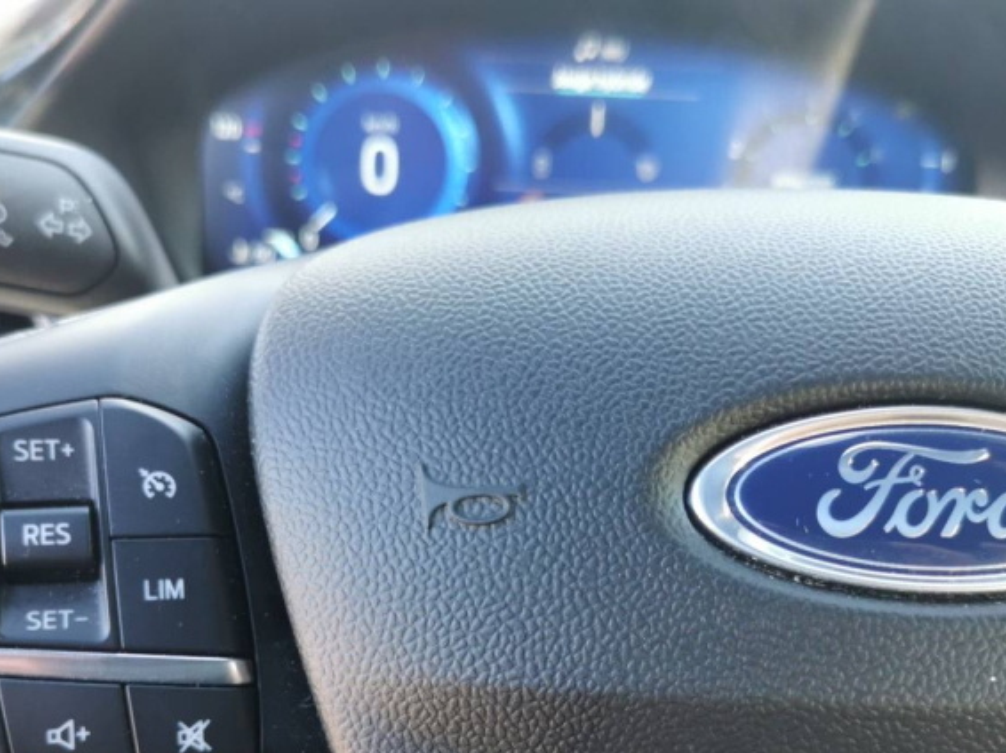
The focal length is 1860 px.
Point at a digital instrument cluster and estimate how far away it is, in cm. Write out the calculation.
Position in the image: (534, 135)
Edges: (203, 157), (928, 119)
Size in pixels = √((928 − 203)² + (157 − 119)²) = 726 px
True size ≈ 24.3 cm
Distance from the camera = focal length × true size ÷ size in pixels = 1860 × 24.3 ÷ 726 = 62.3 cm
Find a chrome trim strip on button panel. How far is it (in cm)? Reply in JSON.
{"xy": [55, 665], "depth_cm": 33.4}
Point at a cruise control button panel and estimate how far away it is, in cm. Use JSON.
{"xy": [50, 606], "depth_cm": 33.7}
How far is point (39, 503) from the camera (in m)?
0.34
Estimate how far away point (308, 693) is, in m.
0.34
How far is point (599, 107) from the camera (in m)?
0.62
